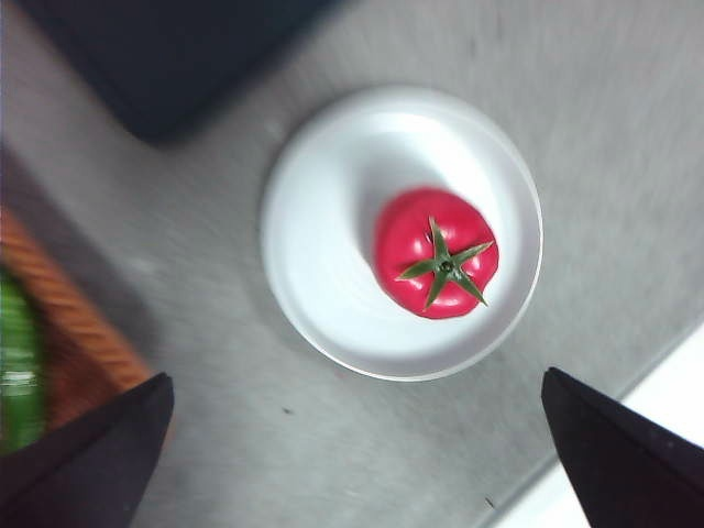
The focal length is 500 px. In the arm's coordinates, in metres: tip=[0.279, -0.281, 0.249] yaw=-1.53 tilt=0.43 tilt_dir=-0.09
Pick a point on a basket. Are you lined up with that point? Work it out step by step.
Basket: at (113, 367)
Where the gripper would land: (343, 330)
Gap right in the image ≈ -0.127 m
Gap up in the image ≈ -0.015 m
Image right, in the arm's axes = (cos(yaw), sin(yaw)) = (cos(-1.53), sin(-1.53)) = (0.041, -0.999)
Image up, in the arm's axes = (-sin(yaw), cos(yaw)) = (0.999, 0.041)
Move = gap right × image right + gap up × image up = -0.127 × (0.041, -0.999) + (-0.015) × (0.999, 0.041) = (-0.020, 0.126) m
Target = tip + move = (0.279, -0.281) + (-0.020, 0.126) = (0.259, -0.155) m
Length of the move = √((-0.020)² + 0.126²) = 0.128 m
Lined up (within 0.02 m)? 0.128 ≥ 0.02, so no
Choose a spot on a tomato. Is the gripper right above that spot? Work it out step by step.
Tomato: at (436, 250)
Where the gripper would land: (343, 330)
Gap right in the image ≈ 0.050 m
Gap up in the image ≈ 0.048 m
Image right, in the arm's axes = (cos(yaw), sin(yaw)) = (cos(-1.53), sin(-1.53)) = (0.041, -0.999)
Image up, in the arm's axes = (-sin(yaw), cos(yaw)) = (0.999, 0.041)
Move = gap right × image right + gap up × image up = 0.050 × (0.041, -0.999) + 0.048 × (0.999, 0.041) = (0.050, -0.048) m
Target = tip + move = (0.279, -0.281) + (0.050, -0.048) = (0.329, -0.329) m
Length of the move = √(0.050² + (-0.048)²) = 0.069 m
Lined up (within 0.02 m)? 0.069 ≥ 0.02, so no
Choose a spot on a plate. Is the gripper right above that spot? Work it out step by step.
Plate: at (385, 142)
Where the gripper would land: (343, 330)
Gap right in the image ≈ 0.028 m
Gap up in the image ≈ 0.127 m
Image right, in the arm's axes = (cos(yaw), sin(yaw)) = (cos(-1.53), sin(-1.53)) = (0.041, -0.999)
Image up, in the arm's axes = (-sin(yaw), cos(yaw)) = (0.999, 0.041)
Move = gap right × image right + gap up × image up = 0.028 × (0.041, -0.999) + 0.127 × (0.999, 0.041) = (0.128, -0.023) m
Target = tip + move = (0.279, -0.281) + (0.128, -0.023) = (0.407, -0.304) m
Length of the move = √(0.128² + (-0.023)²) = 0.130 m
Lined up (within 0.02 m)? 0.130 ≥ 0.02, so no
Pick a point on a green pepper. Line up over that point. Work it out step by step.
Green pepper: at (23, 422)
Where the gripper would land: (343, 330)
Gap right in the image ≈ -0.191 m
Gap up in the image ≈ -0.050 m
Image right, in the arm's axes = (cos(yaw), sin(yaw)) = (cos(-1.53), sin(-1.53)) = (0.041, -0.999)
Image up, in the arm's axes = (-sin(yaw), cos(yaw)) = (0.999, 0.041)
Move = gap right × image right + gap up × image up = -0.191 × (0.041, -0.999) + (-0.050) × (0.999, 0.041) = (-0.058, 0.189) m
Target = tip + move = (0.279, -0.281) + (-0.058, 0.189) = (0.221, -0.092) m
Length of the move = √((-0.058)² + 0.189²) = 0.198 m
Already lined up (within 0.02 m)? 0.198 ≥ 0.02, so no
